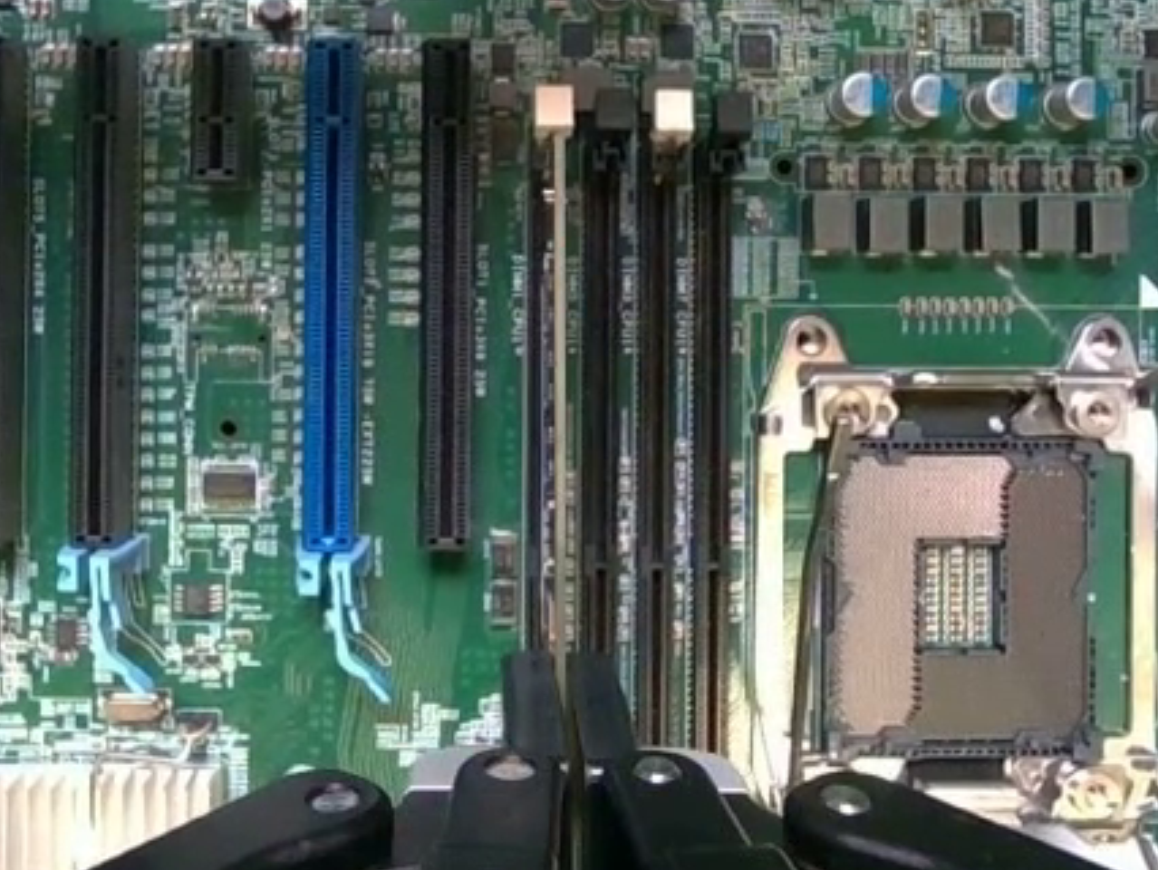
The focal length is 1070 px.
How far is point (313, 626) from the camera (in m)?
0.196
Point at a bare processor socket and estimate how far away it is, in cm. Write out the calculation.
Position in the image: (960, 585)
Edge pixels: (951, 368), (951, 765)
Size in the image = 765 - 368 = 397 px
Actual size ≈ 7.4 cm
Depth = focal length · actual size / size in the image = 1070 · 7.4 / 397 = 19.9 cm
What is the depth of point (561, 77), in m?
0.198
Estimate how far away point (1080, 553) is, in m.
0.198
